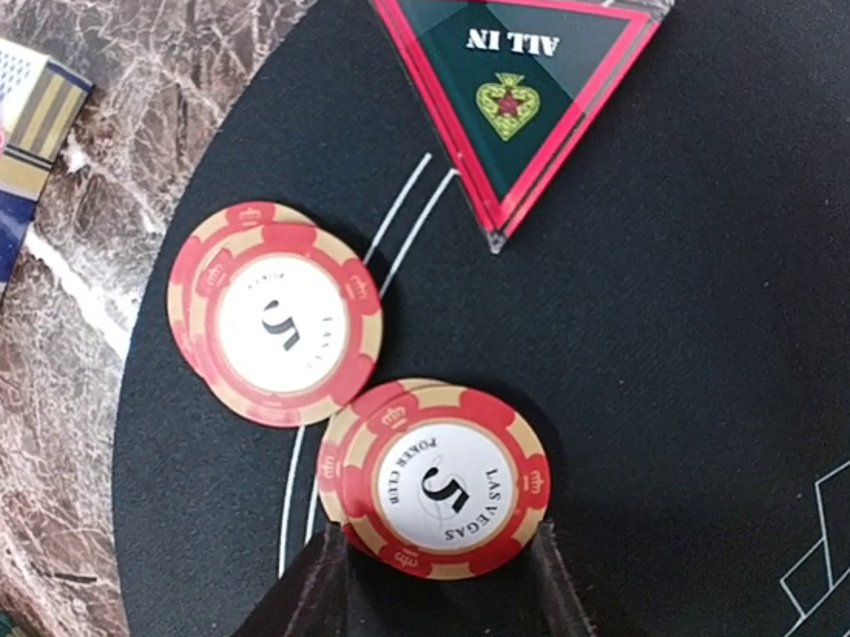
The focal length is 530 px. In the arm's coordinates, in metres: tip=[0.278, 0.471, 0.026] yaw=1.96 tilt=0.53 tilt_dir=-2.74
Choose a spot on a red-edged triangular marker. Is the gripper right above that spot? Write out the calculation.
Red-edged triangular marker: at (516, 54)
Where the gripper would land: (439, 554)
Gap right in the picture ≈ 0.016 m
Gap up in the picture ≈ 0.100 m
Picture right, in the arm's axes = (cos(yaw), sin(yaw)) = (cos(1.96), sin(1.96)) = (-0.379, 0.925)
Picture up, in the arm's axes = (-sin(yaw), cos(yaw)) = (-0.925, -0.379)
Move = gap right × picture right + gap up × picture up = 0.016 × (-0.379, 0.925) + 0.100 × (-0.925, -0.379) = (-0.099, -0.023) m
New position = tip + move = (0.278, 0.471) + (-0.099, -0.023) = (0.179, 0.448) m
Length of the move = √((-0.099)² + (-0.023)²) = 0.102 m
Lined up (within 0.02 m)? 0.102 ≥ 0.02, so no
